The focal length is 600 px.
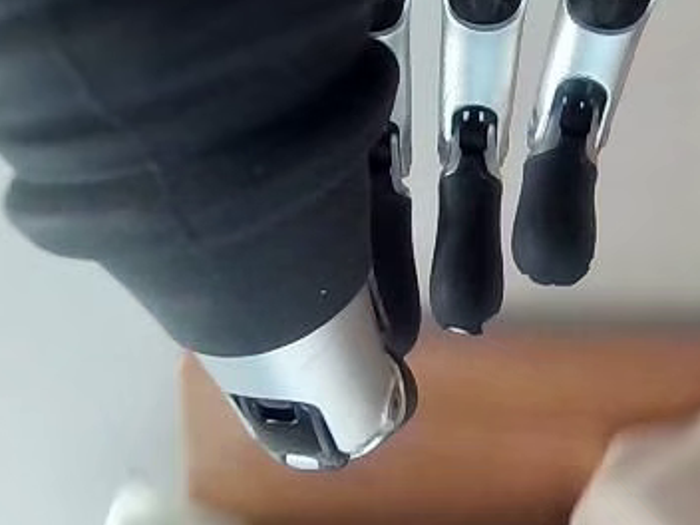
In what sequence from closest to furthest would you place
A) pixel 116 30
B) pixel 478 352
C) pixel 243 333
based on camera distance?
1. pixel 116 30
2. pixel 243 333
3. pixel 478 352

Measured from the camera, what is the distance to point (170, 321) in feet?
0.241

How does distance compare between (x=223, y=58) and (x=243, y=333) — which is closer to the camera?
(x=223, y=58)

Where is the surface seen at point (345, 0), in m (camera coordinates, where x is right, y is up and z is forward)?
(0.000, 0.024, 0.056)

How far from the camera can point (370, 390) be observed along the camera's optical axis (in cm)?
9.2

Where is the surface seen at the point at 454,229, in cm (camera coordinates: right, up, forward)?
(2.4, 0.7, 13.5)

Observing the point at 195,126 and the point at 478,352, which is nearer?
the point at 195,126

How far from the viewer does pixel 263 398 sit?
0.084m

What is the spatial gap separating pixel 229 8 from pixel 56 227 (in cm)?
2.9

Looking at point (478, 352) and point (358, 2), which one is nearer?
point (358, 2)

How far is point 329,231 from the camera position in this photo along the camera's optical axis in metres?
0.070

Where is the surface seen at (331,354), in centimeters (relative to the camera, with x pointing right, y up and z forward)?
(-0.2, -1.3, 8.2)

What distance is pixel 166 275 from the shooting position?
0.067 metres

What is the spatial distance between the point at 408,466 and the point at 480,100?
348 millimetres

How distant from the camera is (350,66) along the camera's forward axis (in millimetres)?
62

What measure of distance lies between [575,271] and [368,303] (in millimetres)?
65

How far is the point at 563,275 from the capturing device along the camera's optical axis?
130 mm

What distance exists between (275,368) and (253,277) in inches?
0.62

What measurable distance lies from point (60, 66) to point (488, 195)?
0.336 ft

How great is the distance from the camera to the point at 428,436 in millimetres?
437

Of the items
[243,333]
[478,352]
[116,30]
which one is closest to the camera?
[116,30]

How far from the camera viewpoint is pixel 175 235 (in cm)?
6.3
